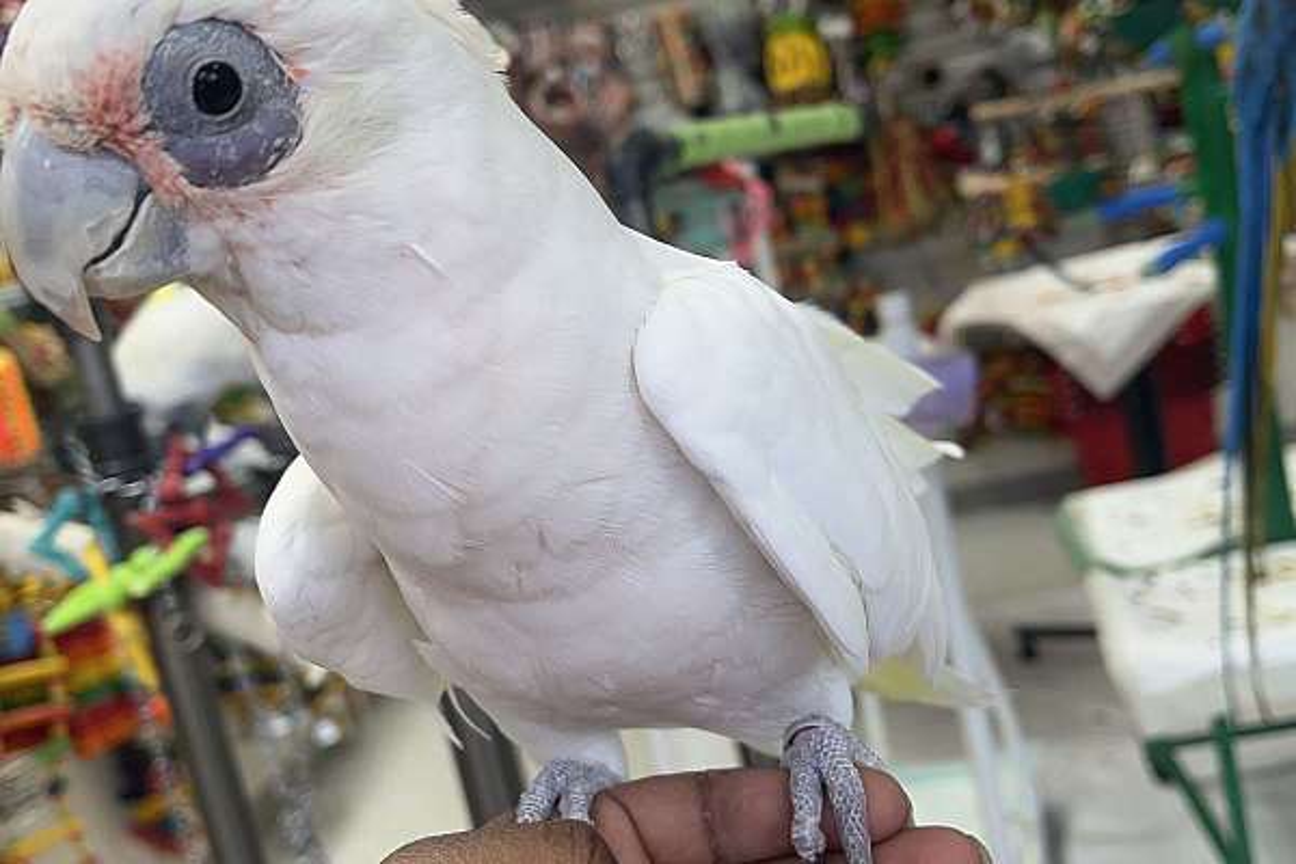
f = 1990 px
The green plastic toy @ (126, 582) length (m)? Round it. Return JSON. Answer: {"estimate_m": 0.09}
